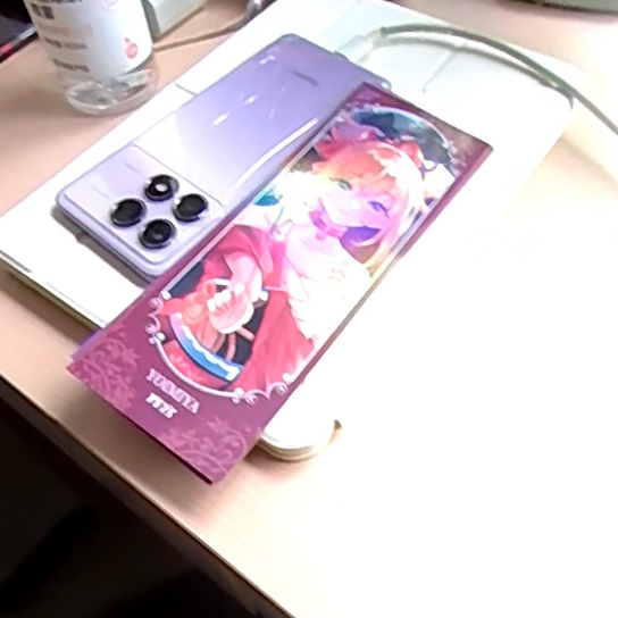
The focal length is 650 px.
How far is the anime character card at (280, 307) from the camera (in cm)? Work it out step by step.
Edge pixels: (406, 101), (140, 429)
Real span across the view ≈ 17.4 cm
Span in pixels = √((406 - 140)² + (429 - 101)²) = 422 px
Distance from the camera = focal length × real span / span in pixels = 650 × 17.4 / 422 = 26.8 cm
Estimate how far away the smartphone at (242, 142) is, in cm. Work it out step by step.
Edge pixels: (98, 242), (330, 51)
Real span across the view ≈ 14.1 cm
Span in pixels = √((330 - 98)² + (242 - 51)²) = 301 px
Distance from the camera = focal length × real span / span in pixels = 650 × 14.1 / 301 = 30.4 cm
